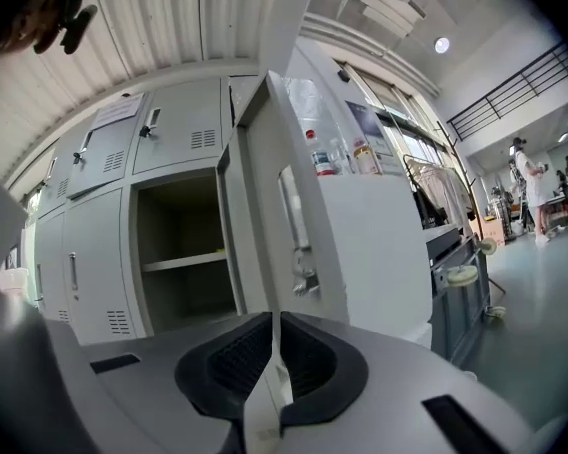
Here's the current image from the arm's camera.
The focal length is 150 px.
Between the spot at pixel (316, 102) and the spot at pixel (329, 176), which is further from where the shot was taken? The spot at pixel (316, 102).
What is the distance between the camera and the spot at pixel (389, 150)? 122.8 cm.
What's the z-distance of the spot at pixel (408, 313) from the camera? 32.5 cm.
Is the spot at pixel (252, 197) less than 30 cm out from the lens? Yes.
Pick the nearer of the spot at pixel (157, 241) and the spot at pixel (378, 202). The spot at pixel (378, 202).
